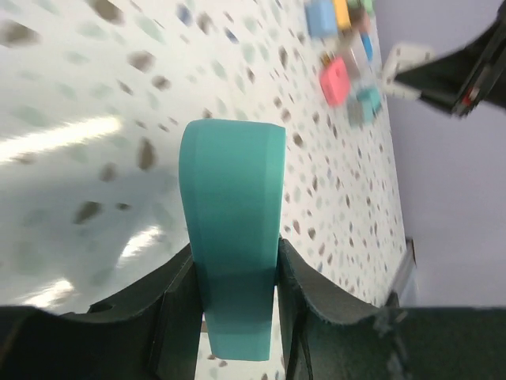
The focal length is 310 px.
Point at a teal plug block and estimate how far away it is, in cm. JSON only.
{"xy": [231, 160], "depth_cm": 8.6}
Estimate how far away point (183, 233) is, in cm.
25.6
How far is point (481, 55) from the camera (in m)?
0.352
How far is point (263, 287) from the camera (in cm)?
11.5
